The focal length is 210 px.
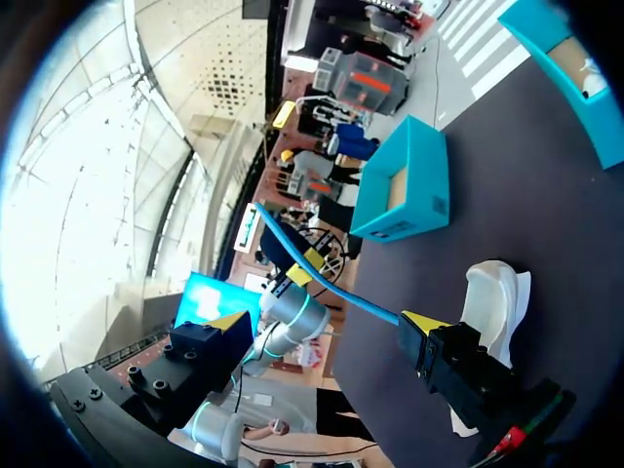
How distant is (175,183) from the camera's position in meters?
4.79

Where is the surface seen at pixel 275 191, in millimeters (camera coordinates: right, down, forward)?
(-1829, -1763, 7198)

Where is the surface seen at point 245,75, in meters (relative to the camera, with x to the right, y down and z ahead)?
(-2.302, -4.704, 4.136)

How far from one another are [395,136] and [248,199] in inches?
284.19

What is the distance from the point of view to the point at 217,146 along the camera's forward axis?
17.611 feet

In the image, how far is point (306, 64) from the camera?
423.8 centimetres

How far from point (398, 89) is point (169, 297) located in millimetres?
7450

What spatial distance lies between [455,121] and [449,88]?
1.93m

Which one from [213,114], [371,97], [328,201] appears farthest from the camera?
[213,114]

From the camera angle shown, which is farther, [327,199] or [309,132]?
[309,132]

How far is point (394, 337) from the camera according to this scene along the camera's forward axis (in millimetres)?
528

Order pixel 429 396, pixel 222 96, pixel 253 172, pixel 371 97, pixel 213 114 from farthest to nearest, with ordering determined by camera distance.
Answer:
pixel 253 172 → pixel 213 114 → pixel 222 96 → pixel 371 97 → pixel 429 396

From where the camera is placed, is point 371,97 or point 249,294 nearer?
point 249,294

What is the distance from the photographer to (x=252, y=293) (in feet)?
4.78

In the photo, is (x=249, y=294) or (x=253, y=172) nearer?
(x=249, y=294)

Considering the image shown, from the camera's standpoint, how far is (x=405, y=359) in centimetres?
44.6

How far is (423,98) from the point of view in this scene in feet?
6.67

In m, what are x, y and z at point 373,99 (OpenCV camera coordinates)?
(0.788, -2.293, 2.735)

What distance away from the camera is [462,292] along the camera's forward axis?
345 millimetres

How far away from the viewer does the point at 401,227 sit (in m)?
0.55

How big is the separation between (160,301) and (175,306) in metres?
0.71

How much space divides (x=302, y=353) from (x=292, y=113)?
6.40 meters

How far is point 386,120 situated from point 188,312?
413.4 cm
